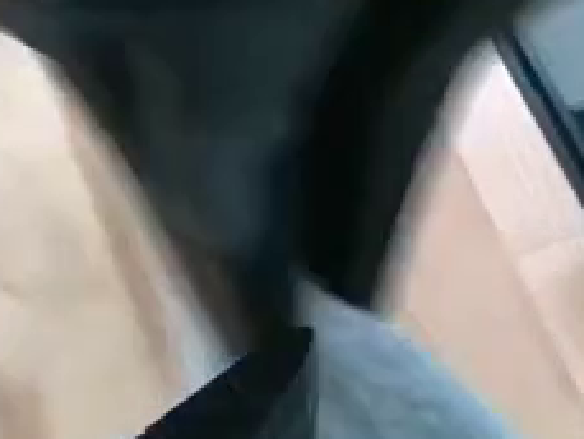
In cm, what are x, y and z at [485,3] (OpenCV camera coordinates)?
(2.3, -2.6, 9.7)

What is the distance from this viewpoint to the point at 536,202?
324 mm

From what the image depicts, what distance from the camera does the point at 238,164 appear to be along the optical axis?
99 mm

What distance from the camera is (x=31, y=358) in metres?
0.252

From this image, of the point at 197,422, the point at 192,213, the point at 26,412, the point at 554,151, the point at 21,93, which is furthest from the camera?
the point at 554,151

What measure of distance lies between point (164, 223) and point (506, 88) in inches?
10.43

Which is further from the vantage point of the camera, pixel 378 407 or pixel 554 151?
pixel 554 151

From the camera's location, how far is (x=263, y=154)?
0.100 metres

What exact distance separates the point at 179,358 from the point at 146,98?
18.4 cm

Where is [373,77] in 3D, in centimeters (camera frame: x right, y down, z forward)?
(1.0, -1.8, 10.4)

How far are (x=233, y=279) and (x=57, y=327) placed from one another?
0.166 m

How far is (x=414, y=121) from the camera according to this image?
109 mm

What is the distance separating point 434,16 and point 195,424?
0.177ft

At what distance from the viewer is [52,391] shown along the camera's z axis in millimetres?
250

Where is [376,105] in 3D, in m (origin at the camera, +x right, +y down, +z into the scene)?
(0.011, -0.015, 0.106)

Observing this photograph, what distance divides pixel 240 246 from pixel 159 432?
0.106 ft

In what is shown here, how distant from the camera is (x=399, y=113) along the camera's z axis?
0.352 ft

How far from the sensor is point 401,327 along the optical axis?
0.291m

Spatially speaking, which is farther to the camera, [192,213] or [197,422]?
[192,213]

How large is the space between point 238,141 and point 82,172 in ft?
0.634

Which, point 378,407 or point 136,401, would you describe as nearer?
point 378,407

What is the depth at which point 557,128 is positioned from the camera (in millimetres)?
343

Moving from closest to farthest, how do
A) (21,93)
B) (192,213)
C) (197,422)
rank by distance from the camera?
(197,422) → (192,213) → (21,93)
